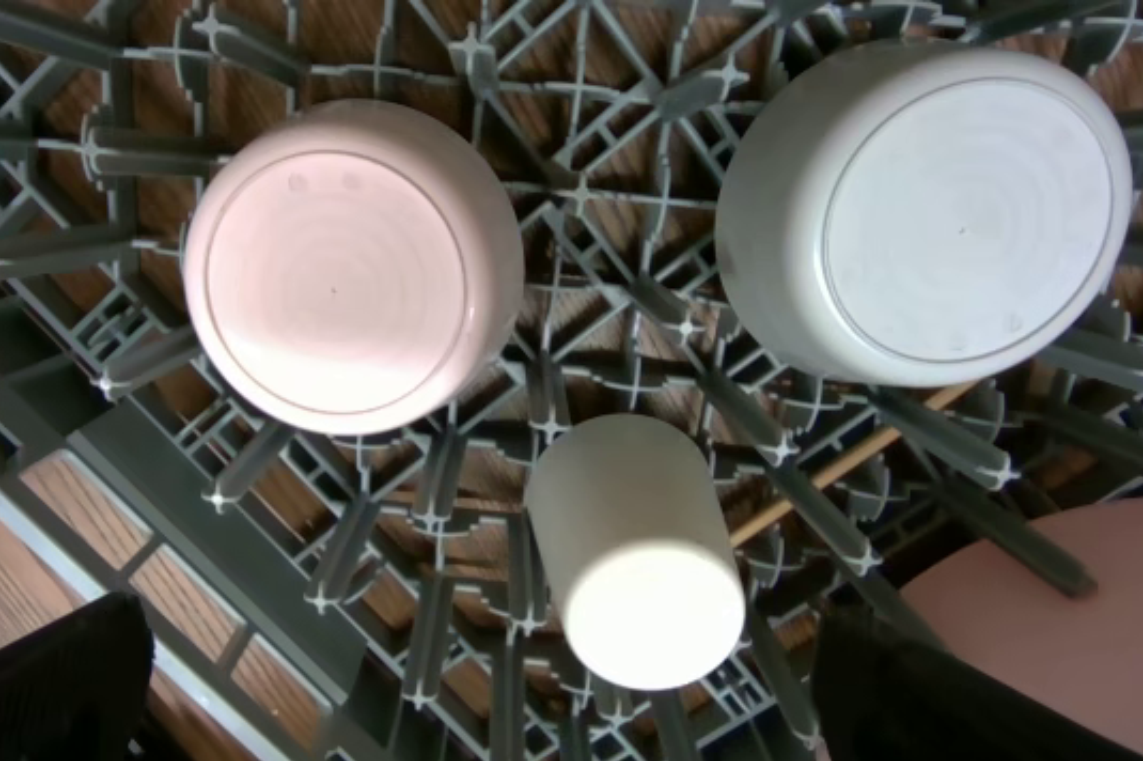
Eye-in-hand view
- the white cup at [627, 520] real width (inches): 2.4
- the white cup at [627, 520] long side (inches): 3.9
- the white cup at [627, 520] depth from viewpoint (inches): 8.5
